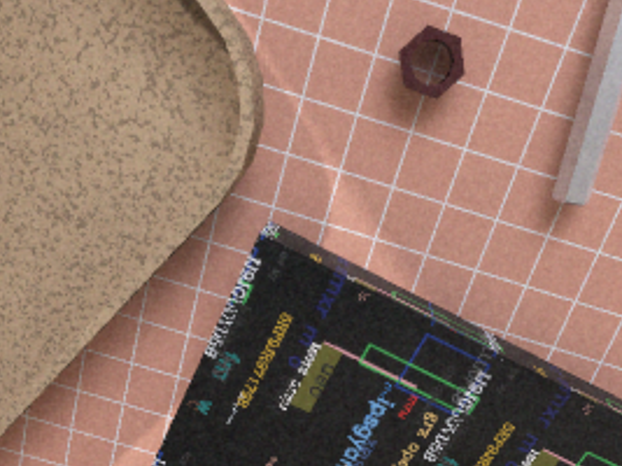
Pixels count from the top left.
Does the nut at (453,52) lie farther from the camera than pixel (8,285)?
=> No
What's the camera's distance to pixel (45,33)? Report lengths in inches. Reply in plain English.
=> Pixel (45,33) sits 6.3 inches from the camera.
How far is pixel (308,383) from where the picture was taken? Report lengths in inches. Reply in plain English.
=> Pixel (308,383) lies at roughly 6.2 inches from the camera.
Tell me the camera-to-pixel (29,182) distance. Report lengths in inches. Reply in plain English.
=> Pixel (29,182) sits 6.6 inches from the camera.
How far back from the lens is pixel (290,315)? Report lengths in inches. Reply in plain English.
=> From where the picture was taken, pixel (290,315) is about 6.1 inches away.
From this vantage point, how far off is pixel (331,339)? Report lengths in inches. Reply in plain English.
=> The distance between the lens and pixel (331,339) is 6.1 inches.
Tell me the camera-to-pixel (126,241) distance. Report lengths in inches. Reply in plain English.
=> The camera sees pixel (126,241) at a depth of 6.6 inches.
